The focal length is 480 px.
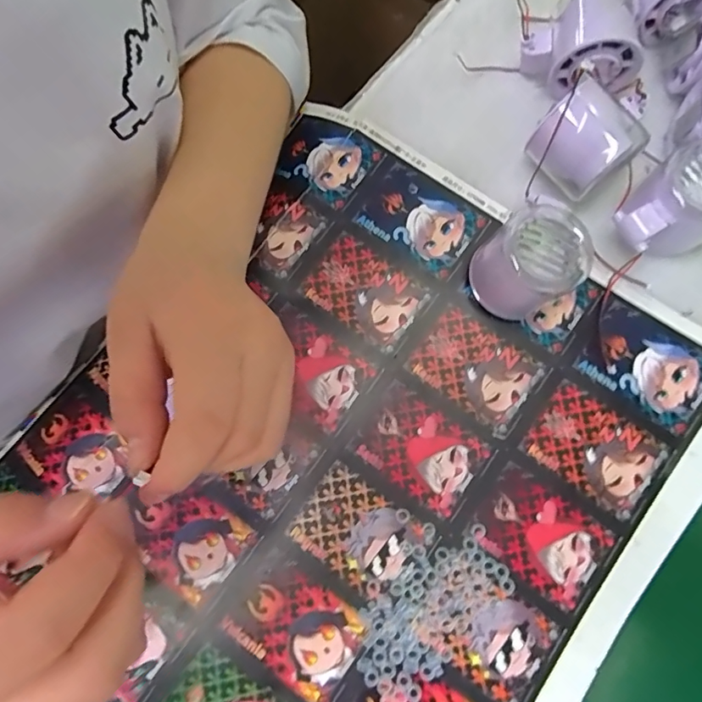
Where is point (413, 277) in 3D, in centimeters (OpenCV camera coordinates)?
(4.4, -5.2, 33.9)

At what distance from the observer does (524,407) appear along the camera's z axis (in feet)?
1.052

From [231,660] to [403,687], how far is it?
0.104m

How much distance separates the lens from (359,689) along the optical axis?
0.945ft

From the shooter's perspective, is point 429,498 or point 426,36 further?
point 426,36

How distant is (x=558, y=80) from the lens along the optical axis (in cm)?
35.2

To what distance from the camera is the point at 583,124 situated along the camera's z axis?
0.312 meters

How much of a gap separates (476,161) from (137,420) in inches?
11.72

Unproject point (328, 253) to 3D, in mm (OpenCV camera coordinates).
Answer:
(-16, -70, 344)

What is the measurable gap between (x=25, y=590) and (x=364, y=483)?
20.7cm

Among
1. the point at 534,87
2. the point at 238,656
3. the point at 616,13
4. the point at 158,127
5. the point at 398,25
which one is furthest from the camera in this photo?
the point at 398,25

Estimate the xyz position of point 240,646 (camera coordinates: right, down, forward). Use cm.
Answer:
(-6.7, 18.0, 29.1)

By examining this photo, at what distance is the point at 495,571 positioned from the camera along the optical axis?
0.298m

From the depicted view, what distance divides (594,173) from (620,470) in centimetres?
19.6

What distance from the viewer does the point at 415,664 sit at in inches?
11.32

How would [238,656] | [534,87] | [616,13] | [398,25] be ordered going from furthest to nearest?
[398,25]
[534,87]
[616,13]
[238,656]

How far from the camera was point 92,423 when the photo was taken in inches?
12.41

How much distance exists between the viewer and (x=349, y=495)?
0.311 meters

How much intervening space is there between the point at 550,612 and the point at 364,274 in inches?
9.78

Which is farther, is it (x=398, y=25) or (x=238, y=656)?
(x=398, y=25)

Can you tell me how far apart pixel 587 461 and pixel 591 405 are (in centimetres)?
3.7

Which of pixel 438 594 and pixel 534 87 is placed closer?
pixel 438 594

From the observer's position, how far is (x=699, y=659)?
0.877 meters
